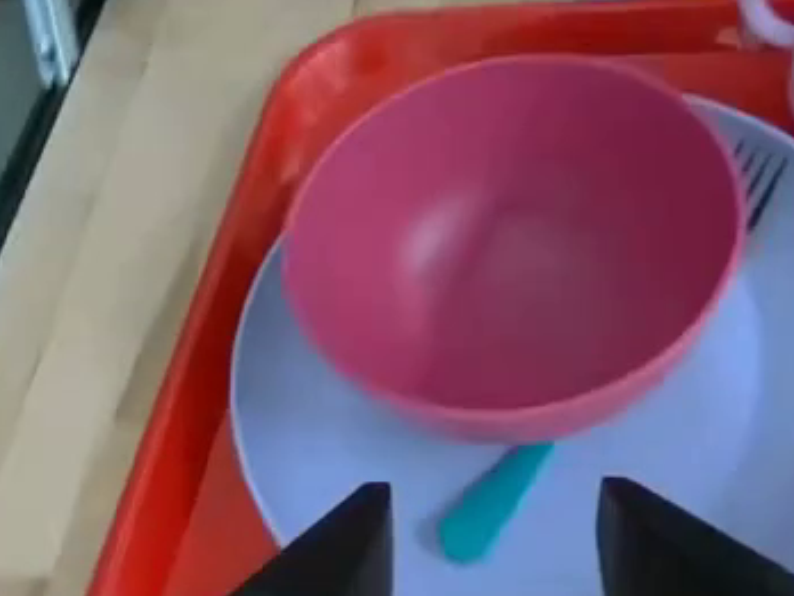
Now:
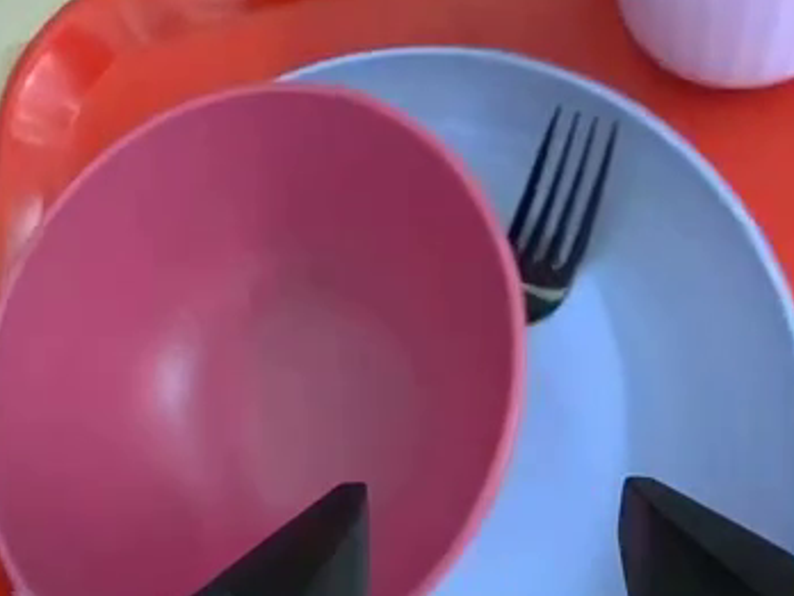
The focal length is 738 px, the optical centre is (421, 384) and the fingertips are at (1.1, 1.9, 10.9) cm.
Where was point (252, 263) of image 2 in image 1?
[501, 188]
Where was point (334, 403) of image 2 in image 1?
[543, 301]
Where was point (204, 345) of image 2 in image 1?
[449, 237]
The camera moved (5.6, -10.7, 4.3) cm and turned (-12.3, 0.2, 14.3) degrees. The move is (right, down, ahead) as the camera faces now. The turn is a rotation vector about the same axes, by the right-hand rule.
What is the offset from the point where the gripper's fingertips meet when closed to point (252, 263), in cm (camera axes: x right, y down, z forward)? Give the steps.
Match in image 1: (501, 188)
Lens distortion: small
With the camera's turn undone = (501, 188) rotated by (12.3, -0.2, -14.3) degrees = (429, -8)
Shift in y = -8 − 263 = -271 px
Pixels from centre = -8 − 384 = -392 px
Depth = (focal length × move down − pixels from centre × move ahead) / shift = (738 × (-10.7) − (-392) × 4.3) / (-271) = (-7896.6 − (-1685.6)) / (-271) = -6211 / (-271) = 22.9 cm
Right of the camera = (x − centre x) × depth / focal length = (252 − 421) × 22.9 / 738 = -5.2 cm
Down from the camera = (y − centre y) × depth / focal length = (263 − 384) × 22.9 / 738 = -3.8 cm
Offset = (right, down, depth) − fingertips = (-5.2, -3.8, 22.9) − (1.1, 1.9, 10.9) = (-6.3, -5.7, 12.0) cm
Between the fingers? no
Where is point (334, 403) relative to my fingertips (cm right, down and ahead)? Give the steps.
Match in image 1: (543, 301)
Lens distortion: small
With the camera's turn undone = (543, 301) rotated by (12.3, -0.2, -14.3) degrees = (501, 106)
Shift in y = 106 − 403 = -297 px
Pixels from centre = 106 − 384 = -278 px
Depth = (focal length × move down − pixels from centre × move ahead) / shift = (738 × (-10.7) − (-278) × 4.3) / (-297) = (-7896.6 − (-1195.4)) / (-297) = -6701.2 / (-297) = 22.6 cm
Right of the camera = (x − centre x) × depth / focal length = (334 − 421) × 22.6 / 738 = -2.7 cm
Down from the camera = (y − centre y) × depth / focal length = (403 − 384) × 22.6 / 738 = 0.6 cm
Offset = (right, down, depth) − fingertips = (-2.7, 0.6, 22.6) − (1.1, 1.9, 10.9) = (-3.8, -1.3, 11.7) cm
Between the fingers? no
